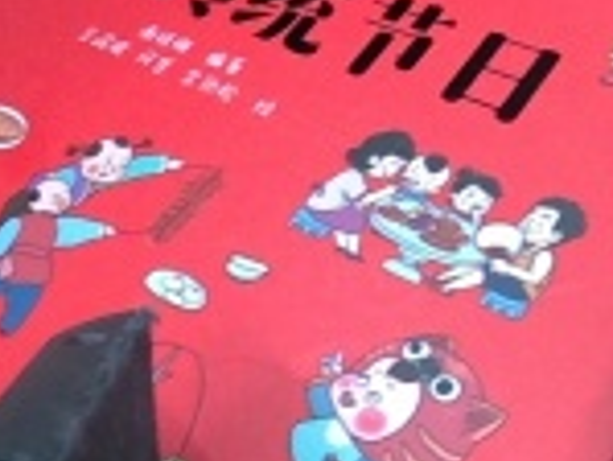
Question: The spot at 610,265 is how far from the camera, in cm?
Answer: It's about 10.7 centimeters away.

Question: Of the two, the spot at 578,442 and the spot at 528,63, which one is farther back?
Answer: Probably the spot at 528,63.

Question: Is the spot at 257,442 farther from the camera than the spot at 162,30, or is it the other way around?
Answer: My answer is the spot at 162,30.

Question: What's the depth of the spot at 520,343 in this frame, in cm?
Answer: It's 10.7 centimeters away.

